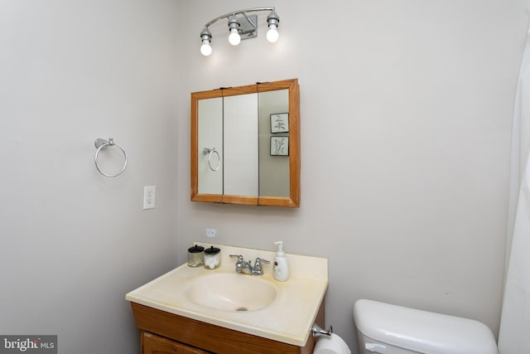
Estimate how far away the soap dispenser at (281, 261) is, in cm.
119.4
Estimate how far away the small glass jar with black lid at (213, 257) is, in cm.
135.5
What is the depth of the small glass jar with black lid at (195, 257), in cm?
138.4
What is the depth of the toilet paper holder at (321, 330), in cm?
89.9
